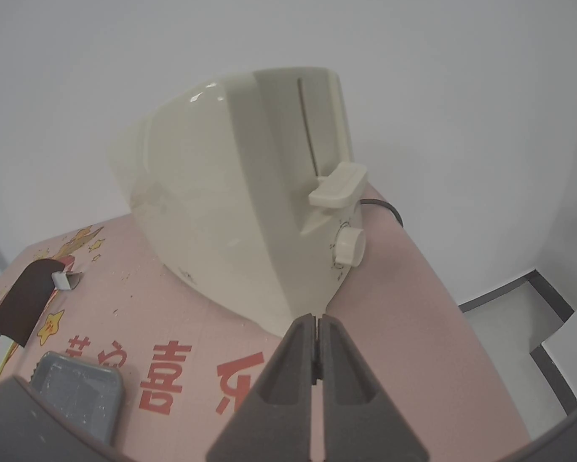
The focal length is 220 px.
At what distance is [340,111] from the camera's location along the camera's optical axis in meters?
0.135

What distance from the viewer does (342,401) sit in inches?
2.04

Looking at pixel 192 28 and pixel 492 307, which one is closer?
pixel 192 28

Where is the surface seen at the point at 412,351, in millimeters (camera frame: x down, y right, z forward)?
(75, 72, 111)

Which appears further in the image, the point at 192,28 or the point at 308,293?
the point at 192,28

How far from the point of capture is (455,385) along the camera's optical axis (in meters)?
0.087

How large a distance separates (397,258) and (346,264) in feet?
0.215

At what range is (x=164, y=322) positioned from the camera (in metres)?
0.177

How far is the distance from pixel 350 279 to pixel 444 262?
20.76 inches

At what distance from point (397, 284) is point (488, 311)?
950mm

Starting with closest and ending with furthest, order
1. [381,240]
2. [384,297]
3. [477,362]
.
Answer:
[477,362], [384,297], [381,240]

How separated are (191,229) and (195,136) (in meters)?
0.060

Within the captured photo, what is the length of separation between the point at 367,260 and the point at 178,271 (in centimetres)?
17.4

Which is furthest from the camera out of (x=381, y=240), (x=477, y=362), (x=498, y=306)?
(x=498, y=306)

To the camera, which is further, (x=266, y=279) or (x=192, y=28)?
(x=192, y=28)

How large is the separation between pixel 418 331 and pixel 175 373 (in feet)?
0.555

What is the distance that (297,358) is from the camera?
0.067m

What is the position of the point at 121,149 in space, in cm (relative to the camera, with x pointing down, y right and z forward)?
(-5.8, -13.1, 14.2)

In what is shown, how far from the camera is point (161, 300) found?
199mm

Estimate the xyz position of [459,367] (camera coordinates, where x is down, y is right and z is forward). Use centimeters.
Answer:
(8.4, 9.5, 9.4)

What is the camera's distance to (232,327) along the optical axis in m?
0.167

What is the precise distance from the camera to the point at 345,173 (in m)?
0.130

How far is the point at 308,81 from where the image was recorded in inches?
4.23
